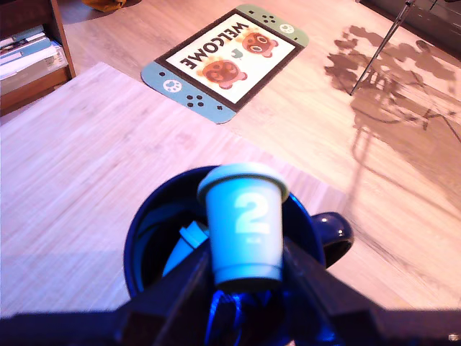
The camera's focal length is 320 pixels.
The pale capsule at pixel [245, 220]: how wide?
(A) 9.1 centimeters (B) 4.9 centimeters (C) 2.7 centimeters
(C) 2.7 centimeters
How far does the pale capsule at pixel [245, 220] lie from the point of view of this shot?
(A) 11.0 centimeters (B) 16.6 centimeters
(A) 11.0 centimeters
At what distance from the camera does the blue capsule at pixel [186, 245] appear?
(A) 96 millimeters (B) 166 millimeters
(B) 166 millimeters
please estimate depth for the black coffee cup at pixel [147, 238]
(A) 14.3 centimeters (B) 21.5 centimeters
(A) 14.3 centimeters
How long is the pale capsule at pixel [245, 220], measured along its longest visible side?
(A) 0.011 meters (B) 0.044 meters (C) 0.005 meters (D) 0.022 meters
(B) 0.044 meters
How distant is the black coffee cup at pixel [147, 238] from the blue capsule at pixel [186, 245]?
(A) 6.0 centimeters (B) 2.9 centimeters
(B) 2.9 centimeters
